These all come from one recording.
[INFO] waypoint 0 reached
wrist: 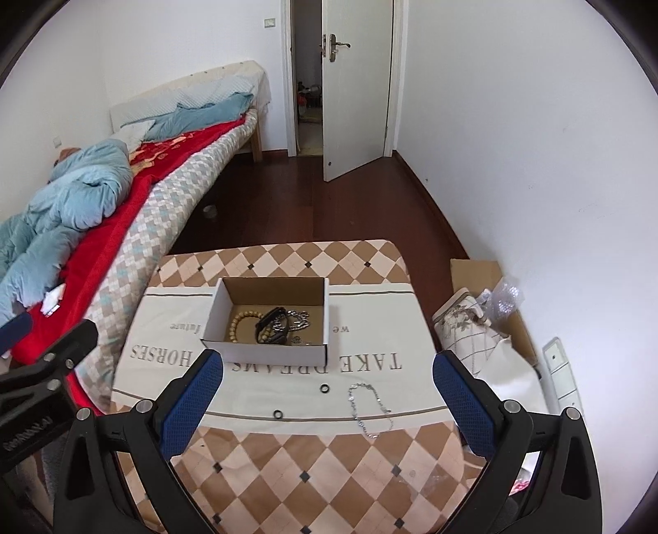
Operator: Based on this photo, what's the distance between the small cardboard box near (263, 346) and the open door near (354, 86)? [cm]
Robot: Going straight from the small cardboard box near (263, 346) to the open door near (354, 86) covers 176.1 cm.
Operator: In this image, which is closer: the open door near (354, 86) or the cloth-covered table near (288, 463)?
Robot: Of the open door near (354, 86) and the cloth-covered table near (288, 463), nearest the camera position is the cloth-covered table.
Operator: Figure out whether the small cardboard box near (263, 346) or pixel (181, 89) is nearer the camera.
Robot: Measured from the camera, the closer of pixel (181, 89) and the small cardboard box near (263, 346) is the small cardboard box near (263, 346).
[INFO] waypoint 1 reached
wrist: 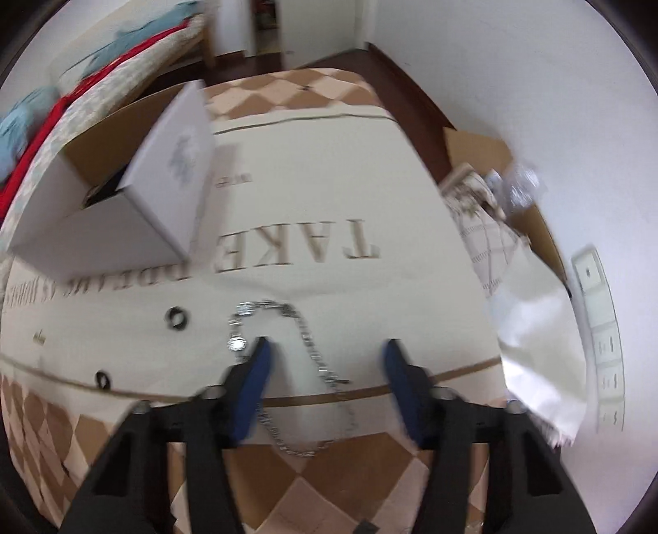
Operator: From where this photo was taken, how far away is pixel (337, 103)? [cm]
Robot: Looking through the camera, pixel (337, 103) is about 21.4 cm away.
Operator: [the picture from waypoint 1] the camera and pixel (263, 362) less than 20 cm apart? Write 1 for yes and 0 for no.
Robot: 1
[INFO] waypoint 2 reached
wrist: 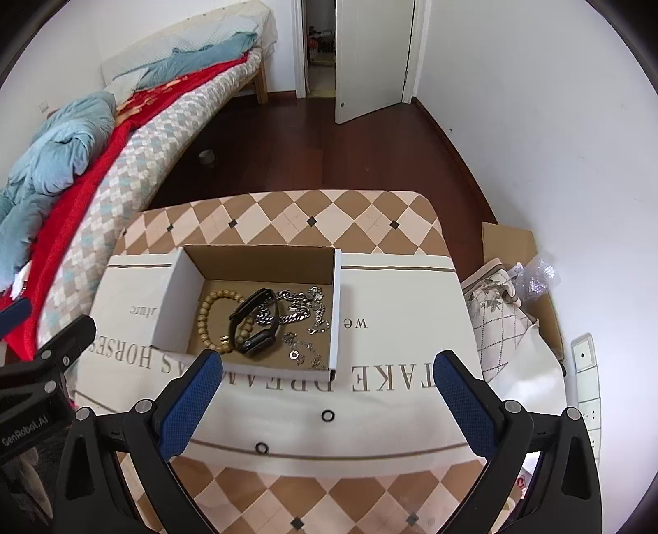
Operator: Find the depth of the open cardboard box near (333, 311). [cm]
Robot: The depth of the open cardboard box near (333, 311) is 21.5 cm.
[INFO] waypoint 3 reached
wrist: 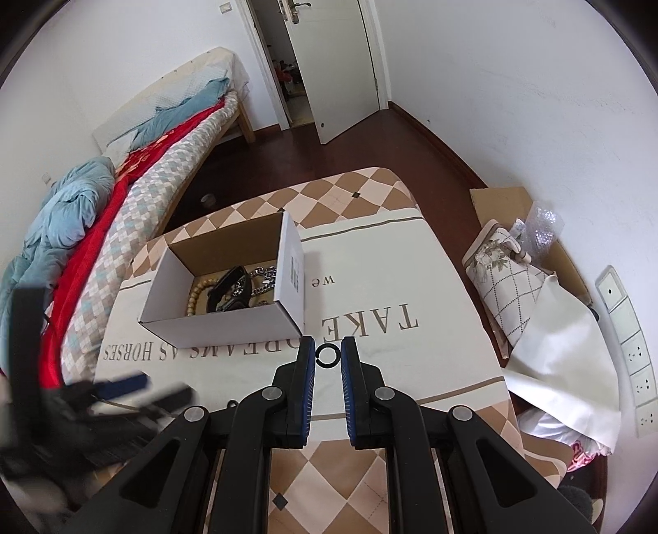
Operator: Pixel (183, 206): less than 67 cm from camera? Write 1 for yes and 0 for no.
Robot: 0
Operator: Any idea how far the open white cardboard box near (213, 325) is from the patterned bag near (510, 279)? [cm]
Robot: The open white cardboard box near (213, 325) and the patterned bag near (510, 279) are 59.6 cm apart.
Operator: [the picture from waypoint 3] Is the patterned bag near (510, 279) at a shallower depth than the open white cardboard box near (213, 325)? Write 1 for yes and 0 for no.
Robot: 0
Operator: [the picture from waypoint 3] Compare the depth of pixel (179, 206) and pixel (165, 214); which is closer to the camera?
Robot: For pixel (179, 206) versus pixel (165, 214), closer to the camera is pixel (165, 214).
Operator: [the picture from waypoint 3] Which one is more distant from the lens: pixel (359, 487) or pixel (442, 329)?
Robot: Comparing pixel (442, 329) and pixel (359, 487), the more distant object is pixel (442, 329).
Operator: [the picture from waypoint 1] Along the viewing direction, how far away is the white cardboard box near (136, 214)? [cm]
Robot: The white cardboard box near (136, 214) appears at a camera distance of 9.3 cm.
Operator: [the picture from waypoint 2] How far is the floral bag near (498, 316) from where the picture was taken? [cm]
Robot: The camera is separated from the floral bag near (498, 316) by 53.3 cm.
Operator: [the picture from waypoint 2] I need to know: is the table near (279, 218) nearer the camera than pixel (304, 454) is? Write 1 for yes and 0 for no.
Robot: 0
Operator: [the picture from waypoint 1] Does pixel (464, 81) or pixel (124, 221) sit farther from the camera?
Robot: Between pixel (464, 81) and pixel (124, 221), the object deeper in the scene is pixel (464, 81).
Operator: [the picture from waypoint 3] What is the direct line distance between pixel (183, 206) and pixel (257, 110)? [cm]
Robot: distance from pixel (183, 206) to pixel (257, 110) is roughly 101.8 cm
